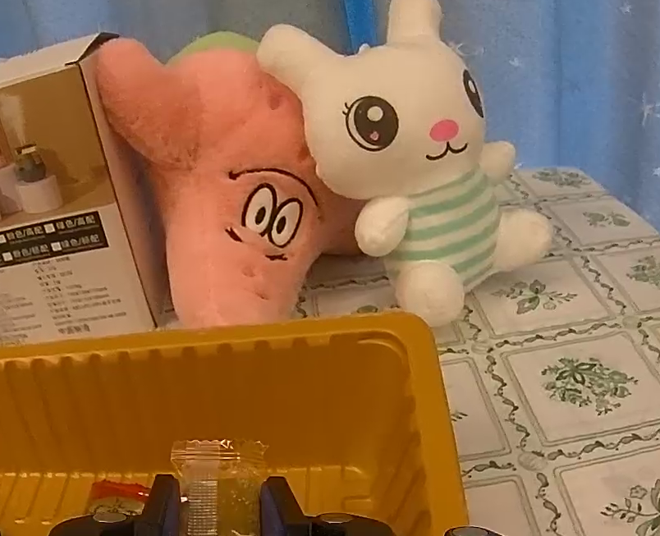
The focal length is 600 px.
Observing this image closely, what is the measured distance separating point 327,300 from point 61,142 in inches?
7.65

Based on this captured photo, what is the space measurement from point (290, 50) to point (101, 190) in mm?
138

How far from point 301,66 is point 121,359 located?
0.631ft

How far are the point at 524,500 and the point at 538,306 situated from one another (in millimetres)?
149

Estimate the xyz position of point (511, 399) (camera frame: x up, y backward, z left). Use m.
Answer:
(-0.065, -0.306, -0.096)

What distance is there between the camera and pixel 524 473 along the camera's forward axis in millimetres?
264

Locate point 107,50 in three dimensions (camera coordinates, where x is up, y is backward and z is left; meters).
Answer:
(0.134, -0.335, 0.127)

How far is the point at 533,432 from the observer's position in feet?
0.93

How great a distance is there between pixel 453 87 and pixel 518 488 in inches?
8.52

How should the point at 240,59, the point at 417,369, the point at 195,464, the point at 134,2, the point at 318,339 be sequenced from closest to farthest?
the point at 195,464
the point at 417,369
the point at 318,339
the point at 240,59
the point at 134,2

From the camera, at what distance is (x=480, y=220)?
0.36m

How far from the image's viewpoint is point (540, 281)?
395 millimetres

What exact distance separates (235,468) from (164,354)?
5.19 inches

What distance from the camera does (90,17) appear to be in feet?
1.90

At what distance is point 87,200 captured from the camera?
1.139ft

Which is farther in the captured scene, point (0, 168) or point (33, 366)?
point (0, 168)

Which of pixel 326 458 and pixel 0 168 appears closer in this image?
pixel 326 458

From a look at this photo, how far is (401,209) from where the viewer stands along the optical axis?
34.5 cm

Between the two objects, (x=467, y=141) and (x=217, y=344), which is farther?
(x=467, y=141)

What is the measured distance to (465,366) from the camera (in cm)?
33.1

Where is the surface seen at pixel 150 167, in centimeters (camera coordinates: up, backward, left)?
(6.5, -37.6, 11.2)

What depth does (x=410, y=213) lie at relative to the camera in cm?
34.7

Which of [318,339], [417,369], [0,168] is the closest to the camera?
[417,369]
